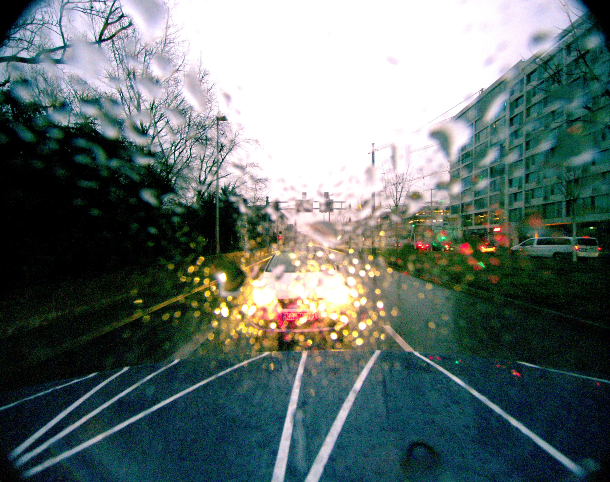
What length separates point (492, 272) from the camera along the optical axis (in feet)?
31.8

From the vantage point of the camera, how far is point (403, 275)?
9.67 meters

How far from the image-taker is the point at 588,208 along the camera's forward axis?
94.2 ft

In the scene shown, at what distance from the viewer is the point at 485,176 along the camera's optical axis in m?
47.3

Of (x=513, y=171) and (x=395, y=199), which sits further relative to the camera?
(x=513, y=171)

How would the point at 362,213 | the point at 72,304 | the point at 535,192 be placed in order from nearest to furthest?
the point at 72,304 → the point at 362,213 → the point at 535,192

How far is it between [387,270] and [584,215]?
37.9 metres

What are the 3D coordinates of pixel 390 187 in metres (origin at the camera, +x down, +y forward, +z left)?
(-3.61, 13.96, -5.47)

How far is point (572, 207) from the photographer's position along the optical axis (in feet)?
45.4

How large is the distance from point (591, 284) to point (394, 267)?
6351mm

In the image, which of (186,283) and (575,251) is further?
(575,251)

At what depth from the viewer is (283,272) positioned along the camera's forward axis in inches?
221

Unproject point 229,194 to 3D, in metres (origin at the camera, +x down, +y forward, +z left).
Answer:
(-6.26, 27.52, 9.92)

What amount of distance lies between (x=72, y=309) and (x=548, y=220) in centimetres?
5159

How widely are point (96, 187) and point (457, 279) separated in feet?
46.1

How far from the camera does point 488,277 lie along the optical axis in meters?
8.56

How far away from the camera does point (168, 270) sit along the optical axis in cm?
717

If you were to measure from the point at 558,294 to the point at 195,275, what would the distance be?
1183 cm

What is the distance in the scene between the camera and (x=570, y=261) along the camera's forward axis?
13.6 metres

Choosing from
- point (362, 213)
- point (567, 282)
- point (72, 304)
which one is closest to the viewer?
point (72, 304)

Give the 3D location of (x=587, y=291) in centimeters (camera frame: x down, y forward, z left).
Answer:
(136, 602, -789)

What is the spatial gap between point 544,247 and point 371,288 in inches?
762
